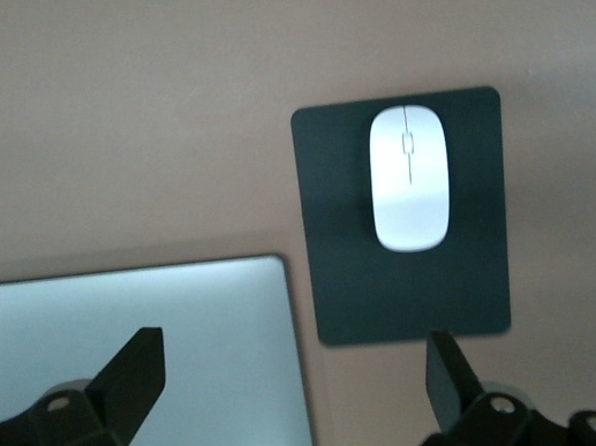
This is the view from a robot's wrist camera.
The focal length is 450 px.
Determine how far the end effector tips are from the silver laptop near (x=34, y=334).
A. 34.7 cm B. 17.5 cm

A

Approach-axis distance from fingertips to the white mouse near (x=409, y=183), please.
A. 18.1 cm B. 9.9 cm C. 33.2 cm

A

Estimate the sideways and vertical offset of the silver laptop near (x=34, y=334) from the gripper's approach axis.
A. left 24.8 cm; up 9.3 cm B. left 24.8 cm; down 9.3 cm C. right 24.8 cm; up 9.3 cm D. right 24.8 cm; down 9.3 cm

B

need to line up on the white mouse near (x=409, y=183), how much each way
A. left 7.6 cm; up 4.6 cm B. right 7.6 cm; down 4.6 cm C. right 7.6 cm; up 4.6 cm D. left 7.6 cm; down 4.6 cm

C

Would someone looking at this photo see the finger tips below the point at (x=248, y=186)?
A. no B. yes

B

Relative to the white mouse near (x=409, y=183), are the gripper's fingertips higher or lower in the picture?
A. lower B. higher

A

